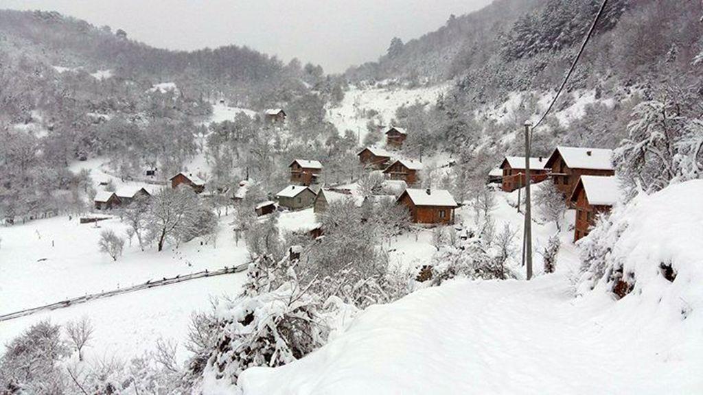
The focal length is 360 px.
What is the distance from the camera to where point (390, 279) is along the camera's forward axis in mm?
18688

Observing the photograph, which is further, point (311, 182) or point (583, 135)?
point (311, 182)

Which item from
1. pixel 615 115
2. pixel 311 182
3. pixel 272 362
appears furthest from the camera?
pixel 311 182

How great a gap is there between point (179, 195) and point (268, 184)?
69.9 ft

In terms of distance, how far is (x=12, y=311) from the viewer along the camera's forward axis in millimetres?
28000

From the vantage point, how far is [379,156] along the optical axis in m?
70.8

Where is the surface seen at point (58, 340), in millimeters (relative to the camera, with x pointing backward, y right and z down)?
(-19625, -15898, 7754)

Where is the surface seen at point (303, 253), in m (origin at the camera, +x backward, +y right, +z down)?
(-32.41, -4.27, 5.00)

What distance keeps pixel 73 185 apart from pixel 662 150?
93.9 meters

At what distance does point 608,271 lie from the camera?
9250mm

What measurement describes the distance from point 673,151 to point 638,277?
16279mm

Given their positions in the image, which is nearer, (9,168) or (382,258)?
(382,258)

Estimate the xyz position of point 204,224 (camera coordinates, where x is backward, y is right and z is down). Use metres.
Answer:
(-45.94, -18.58, 3.44)

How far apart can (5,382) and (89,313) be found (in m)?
12.7

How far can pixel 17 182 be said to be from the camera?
72812 millimetres

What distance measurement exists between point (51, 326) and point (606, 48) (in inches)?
3476

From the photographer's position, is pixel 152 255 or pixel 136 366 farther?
pixel 152 255

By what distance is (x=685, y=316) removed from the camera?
226 inches

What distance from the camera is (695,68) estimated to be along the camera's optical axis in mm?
48031

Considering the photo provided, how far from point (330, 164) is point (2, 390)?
58.7 meters

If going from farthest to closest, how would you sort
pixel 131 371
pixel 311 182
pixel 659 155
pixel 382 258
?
pixel 311 182 → pixel 382 258 → pixel 659 155 → pixel 131 371

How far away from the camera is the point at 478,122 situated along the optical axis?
78938mm

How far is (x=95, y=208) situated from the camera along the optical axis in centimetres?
6725
